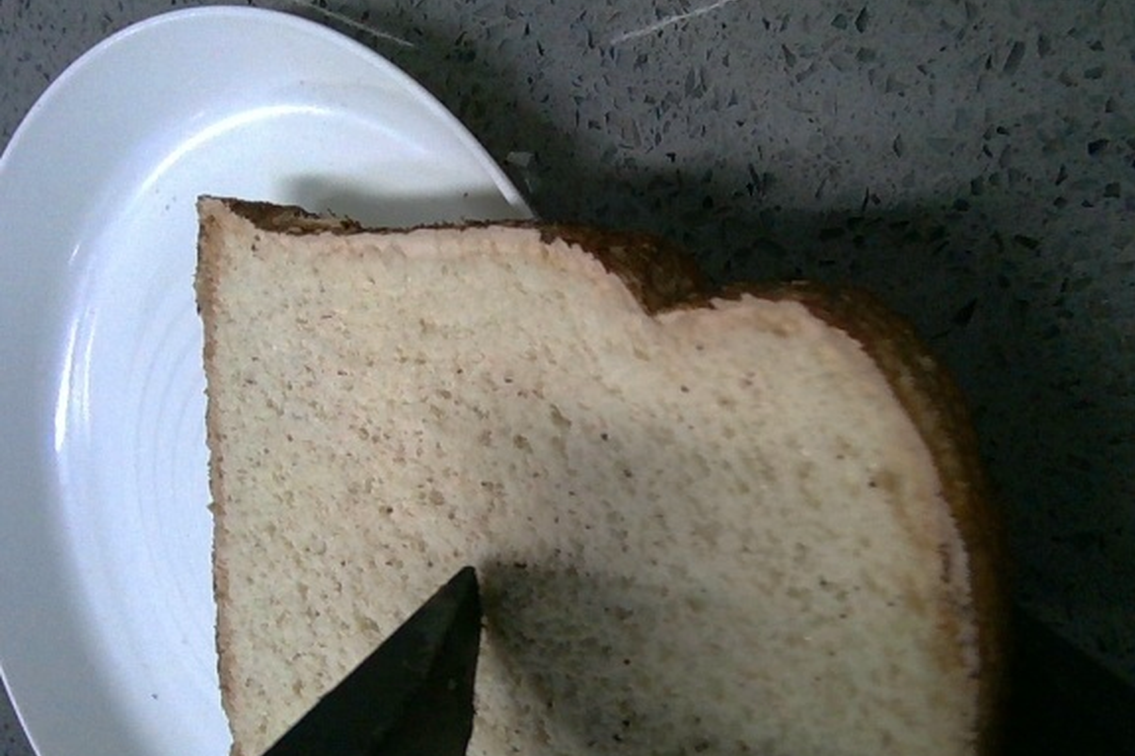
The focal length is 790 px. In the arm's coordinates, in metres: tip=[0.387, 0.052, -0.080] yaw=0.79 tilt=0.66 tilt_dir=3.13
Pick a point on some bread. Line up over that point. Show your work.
Bread: pixel (713, 500)
Going straight down, the gripper lands at: (694, 588)
Error right in the picture ≈ 0.009 m
Error up in the picture ≈ 0.015 m
Picture right, in the arm's axes = (cos(yaw), sin(yaw)) = (cos(0.79), sin(0.79)) = (0.704, 0.710)
Picture up, in the arm's axes = (-sin(yaw), cos(yaw)) = (-0.710, 0.704)
Move = error right × picture right + error up × picture up = 0.009 × (0.704, 0.710) + 0.015 × (-0.710, 0.704) = (-0.004, 0.017) m
Target = tip + move = (0.387, 0.052) + (-0.004, 0.017) = (0.383, 0.069) m
Length of the move = √((-0.004)² + 0.017²) = 0.017 m
Lined up before the move (within 0.02 m)? 0.017 < 0.02, so yes
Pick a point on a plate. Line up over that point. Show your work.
Plate: pixel (222, 101)
Going straight down, the gripper lands at: (694, 588)
Error right in the picture ≈ -0.099 m
Error up in the picture ≈ 0.075 m
Picture right, in the arm's axes = (cos(yaw), sin(yaw)) = (cos(0.79), sin(0.79)) = (0.704, 0.710)
Picture up, in the arm's axes = (-sin(yaw), cos(yaw)) = (-0.710, 0.704)
Move = error right × picture right + error up × picture up = -0.099 × (0.704, 0.710) + 0.075 × (-0.710, 0.704) = (-0.123, -0.017) m
Target = tip + move = (0.387, 0.052) + (-0.123, -0.017) = (0.264, 0.035) m
Length of the move = √((-0.123)² + (-0.017)²) = 0.124 m
Lined up before the move (within 0.02 m)? 0.124 ≥ 0.02, so no
